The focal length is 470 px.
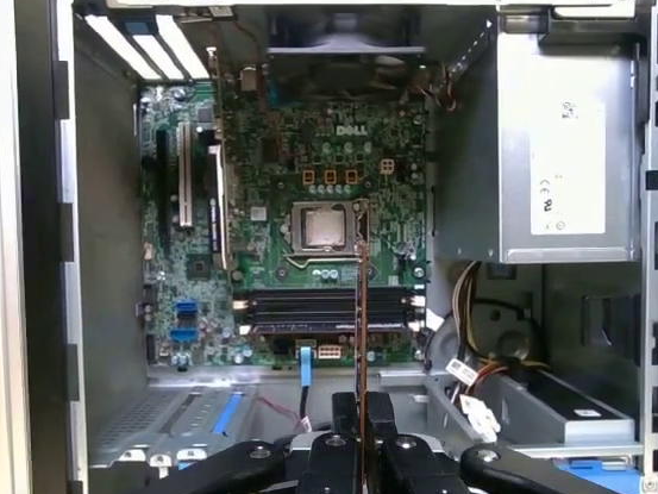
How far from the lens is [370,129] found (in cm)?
40.9

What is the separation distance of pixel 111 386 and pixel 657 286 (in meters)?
0.35

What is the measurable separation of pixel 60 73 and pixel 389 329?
0.29 metres

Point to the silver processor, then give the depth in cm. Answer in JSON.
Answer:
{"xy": [326, 226], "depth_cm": 40.3}

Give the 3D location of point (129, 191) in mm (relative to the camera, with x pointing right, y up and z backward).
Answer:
(-164, 46, -383)

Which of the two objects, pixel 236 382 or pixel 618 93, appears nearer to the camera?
pixel 618 93

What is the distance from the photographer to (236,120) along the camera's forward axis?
40.5 cm

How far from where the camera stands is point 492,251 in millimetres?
281

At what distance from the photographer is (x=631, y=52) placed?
10.55 inches

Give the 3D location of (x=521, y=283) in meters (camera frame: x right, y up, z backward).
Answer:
(0.173, -0.033, -0.422)

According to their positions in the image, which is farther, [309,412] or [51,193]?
[309,412]

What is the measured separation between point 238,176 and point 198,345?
15.1 cm

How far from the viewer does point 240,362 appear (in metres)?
0.41

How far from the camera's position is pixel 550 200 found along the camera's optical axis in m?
0.27

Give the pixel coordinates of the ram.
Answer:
[361,321]

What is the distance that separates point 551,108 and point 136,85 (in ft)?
1.06

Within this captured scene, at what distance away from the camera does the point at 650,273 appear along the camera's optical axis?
0.852 feet

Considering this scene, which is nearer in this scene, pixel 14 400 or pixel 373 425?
pixel 373 425

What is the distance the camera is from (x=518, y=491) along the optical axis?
0.10 metres
